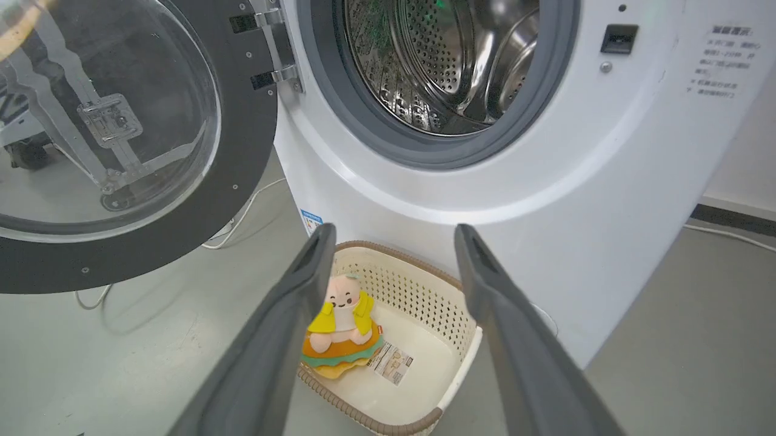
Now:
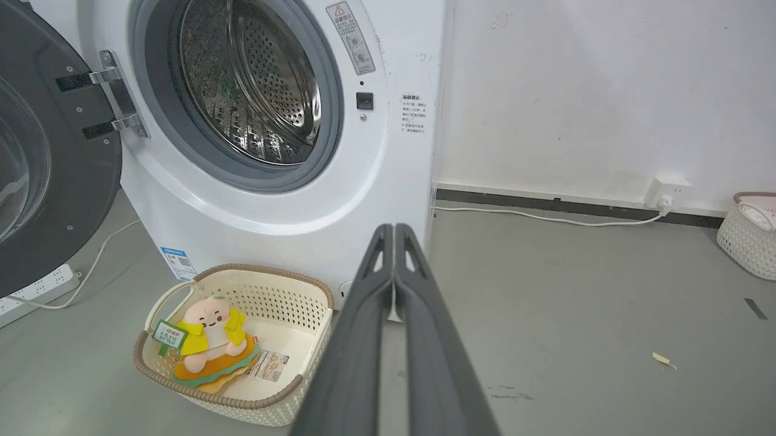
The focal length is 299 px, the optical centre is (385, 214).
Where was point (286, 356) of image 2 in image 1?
[410, 357]
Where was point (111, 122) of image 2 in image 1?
[271, 73]
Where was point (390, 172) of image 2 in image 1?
[633, 160]
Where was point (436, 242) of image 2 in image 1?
hidden
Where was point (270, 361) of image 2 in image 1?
[392, 357]
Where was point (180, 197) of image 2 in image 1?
[327, 162]
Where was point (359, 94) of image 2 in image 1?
[611, 28]
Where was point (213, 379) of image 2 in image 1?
[334, 363]
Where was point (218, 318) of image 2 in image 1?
[348, 300]
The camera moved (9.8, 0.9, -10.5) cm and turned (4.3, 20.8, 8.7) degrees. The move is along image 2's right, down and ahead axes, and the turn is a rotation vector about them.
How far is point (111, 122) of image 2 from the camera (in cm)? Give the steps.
Match in image 1: (271, 73)
Lens distortion: too large to triangulate
Estimated depth ≈ 46.4 cm
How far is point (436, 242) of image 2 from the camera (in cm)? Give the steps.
Match in image 1: hidden, so can't triangulate
Estimated depth ≈ 87.4 cm
